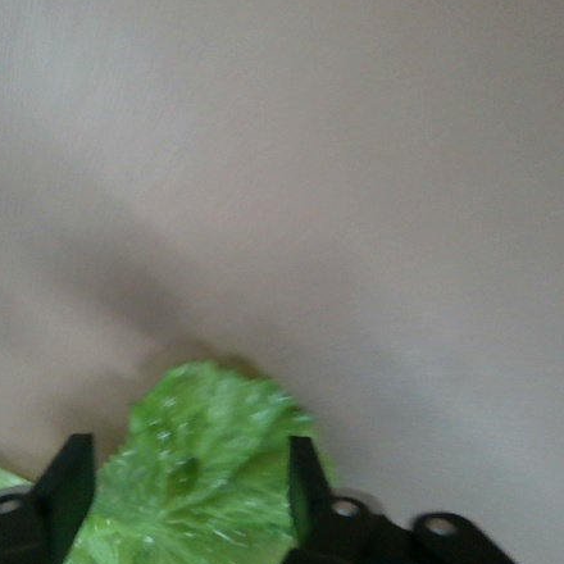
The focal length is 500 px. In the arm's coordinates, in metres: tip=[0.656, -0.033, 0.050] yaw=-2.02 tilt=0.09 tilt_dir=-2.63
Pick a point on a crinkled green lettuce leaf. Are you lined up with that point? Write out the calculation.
Crinkled green lettuce leaf: pixel (189, 514)
Going straight down, the gripper lands at: (187, 421)
Gap right in the picture ≈ -0.002 m
Gap up in the picture ≈ -0.045 m
Picture right, in the arm's axes = (cos(yaw), sin(yaw)) = (cos(-2.02), sin(-2.02)) = (-0.434, -0.901)
Picture up, in the arm's axes = (-sin(yaw), cos(yaw)) = (0.901, -0.434)
Move = gap right × picture right + gap up × picture up = -0.002 × (-0.434, -0.901) + (-0.045) × (0.901, -0.434) = (-0.040, 0.021) m
Target = tip + move = (0.656, -0.033) + (-0.040, 0.021) = (0.616, -0.012) m
Length of the move = √((-0.040)² + 0.021²) = 0.045 m
Lined up (within 0.02 m)? 0.045 ≥ 0.02, so no
